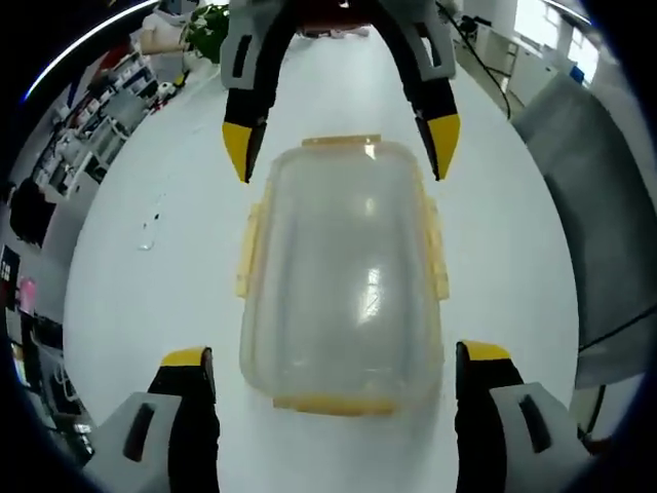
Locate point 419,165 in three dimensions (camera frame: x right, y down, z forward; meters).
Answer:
(0.097, -0.093, 0.222)

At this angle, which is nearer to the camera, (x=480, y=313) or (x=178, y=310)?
(x=480, y=313)

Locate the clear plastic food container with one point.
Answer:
(343, 277)

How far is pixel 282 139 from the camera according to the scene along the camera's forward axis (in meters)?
0.27

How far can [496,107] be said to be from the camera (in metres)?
0.27

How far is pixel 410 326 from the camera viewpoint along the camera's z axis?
16.0 cm

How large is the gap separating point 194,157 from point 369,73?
1.208 feet

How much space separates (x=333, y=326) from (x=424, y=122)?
16.0 cm

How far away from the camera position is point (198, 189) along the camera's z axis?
257 mm

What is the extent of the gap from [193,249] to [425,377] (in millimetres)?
273

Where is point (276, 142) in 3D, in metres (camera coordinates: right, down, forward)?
(-0.078, -0.144, 0.268)

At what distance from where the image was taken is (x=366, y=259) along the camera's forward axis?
188mm

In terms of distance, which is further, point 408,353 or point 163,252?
point 163,252

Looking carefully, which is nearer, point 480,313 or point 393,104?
point 480,313

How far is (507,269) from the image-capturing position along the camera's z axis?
0.17m

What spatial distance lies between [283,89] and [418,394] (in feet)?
1.64

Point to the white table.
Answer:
(133, 298)

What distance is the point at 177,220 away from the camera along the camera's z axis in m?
0.24

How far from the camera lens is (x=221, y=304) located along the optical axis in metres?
0.19
